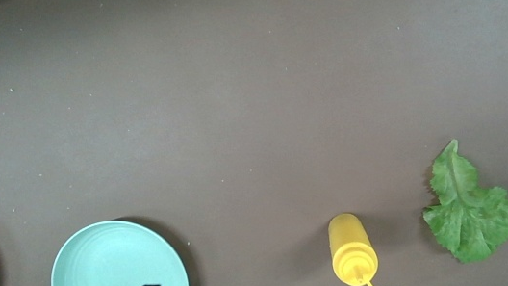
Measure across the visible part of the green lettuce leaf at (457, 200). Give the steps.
Physical size ≈ 13.7 cm
Edges: (433, 176), (500, 245)
Apparent size = √((500 - 433)² + (245 - 176)²) = 96 px
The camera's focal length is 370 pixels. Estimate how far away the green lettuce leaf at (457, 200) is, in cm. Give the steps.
Depth = focal length × physical size / apparent size = 370 × 13.7 / 96 = 52.8 cm
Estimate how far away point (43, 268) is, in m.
0.551
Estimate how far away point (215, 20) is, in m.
0.501
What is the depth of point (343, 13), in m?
0.494
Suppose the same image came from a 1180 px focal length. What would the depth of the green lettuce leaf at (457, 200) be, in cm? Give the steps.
Depth = focal length × physical size / apparent size = 1180 × 13.7 / 96 = 168.4 cm
